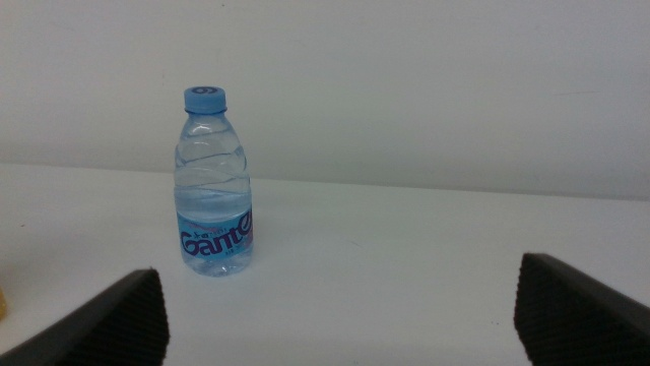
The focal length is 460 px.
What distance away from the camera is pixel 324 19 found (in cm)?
56.4

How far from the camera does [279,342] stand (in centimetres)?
35.8

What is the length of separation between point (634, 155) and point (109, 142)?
72.6 cm

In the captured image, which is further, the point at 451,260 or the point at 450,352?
the point at 451,260

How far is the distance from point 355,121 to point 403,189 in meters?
0.11

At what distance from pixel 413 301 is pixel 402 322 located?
0.03 metres

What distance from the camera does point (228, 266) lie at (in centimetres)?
42.3

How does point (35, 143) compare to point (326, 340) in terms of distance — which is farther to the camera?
point (35, 143)

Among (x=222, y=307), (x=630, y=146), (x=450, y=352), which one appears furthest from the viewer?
(x=630, y=146)

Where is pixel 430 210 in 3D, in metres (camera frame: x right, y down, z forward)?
(0.137, 0.031, 0.562)

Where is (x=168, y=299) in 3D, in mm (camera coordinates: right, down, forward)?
(-128, 97, 393)

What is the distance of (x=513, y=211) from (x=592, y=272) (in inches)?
4.92

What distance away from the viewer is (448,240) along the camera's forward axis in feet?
1.65

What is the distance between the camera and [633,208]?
1.934 ft

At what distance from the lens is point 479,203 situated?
583 mm

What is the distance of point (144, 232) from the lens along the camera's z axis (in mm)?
484

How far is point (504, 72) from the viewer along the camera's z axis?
1.922 feet

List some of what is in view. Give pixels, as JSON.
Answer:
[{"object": "water bottle", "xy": [216, 188]}]
